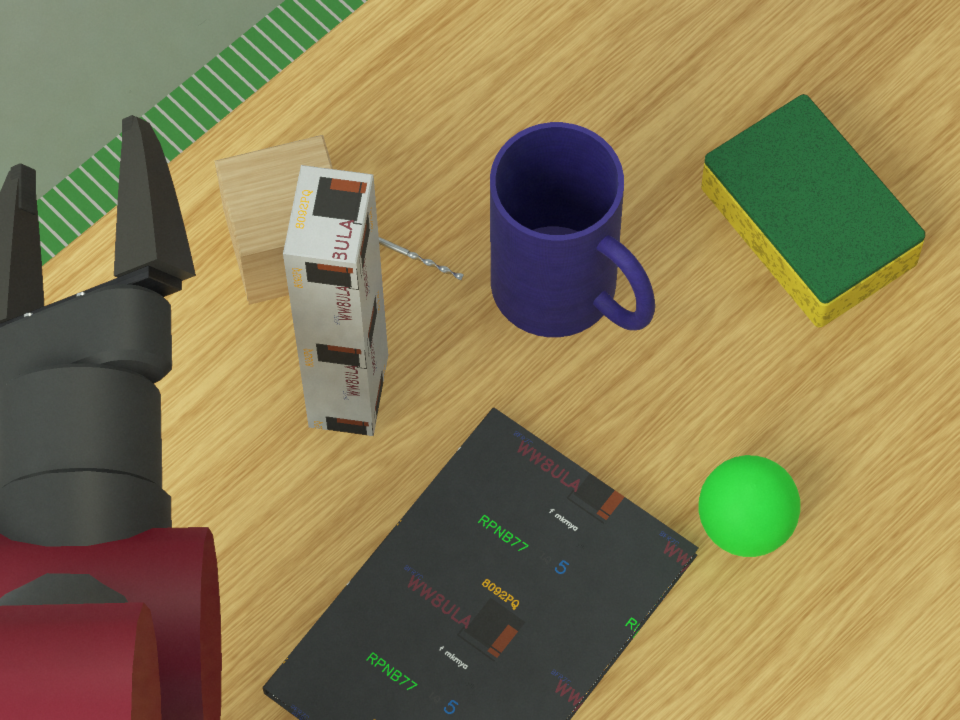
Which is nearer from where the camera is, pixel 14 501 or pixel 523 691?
pixel 14 501

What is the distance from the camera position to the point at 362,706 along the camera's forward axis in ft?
4.908

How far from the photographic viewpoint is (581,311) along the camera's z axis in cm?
157.3

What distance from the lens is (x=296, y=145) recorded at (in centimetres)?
157.8

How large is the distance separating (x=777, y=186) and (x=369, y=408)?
255 mm

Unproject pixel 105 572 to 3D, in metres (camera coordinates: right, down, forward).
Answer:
(-0.162, 0.092, 1.276)

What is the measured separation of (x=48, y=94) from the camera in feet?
7.327

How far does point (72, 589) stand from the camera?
1.237 m

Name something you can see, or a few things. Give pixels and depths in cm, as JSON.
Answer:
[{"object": "ball", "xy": [749, 506], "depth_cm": 149.8}]

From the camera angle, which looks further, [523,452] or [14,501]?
[523,452]

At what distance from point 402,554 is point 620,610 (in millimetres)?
117

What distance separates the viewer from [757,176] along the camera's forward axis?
1.596m

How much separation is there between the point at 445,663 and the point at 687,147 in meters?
0.335

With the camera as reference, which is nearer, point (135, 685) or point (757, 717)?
point (135, 685)

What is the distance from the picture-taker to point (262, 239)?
1555 mm

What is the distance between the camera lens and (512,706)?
58.87 inches

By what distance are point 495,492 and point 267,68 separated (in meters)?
0.913

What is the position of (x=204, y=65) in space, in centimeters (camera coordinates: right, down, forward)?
(-22.4, -23.9, 238.8)
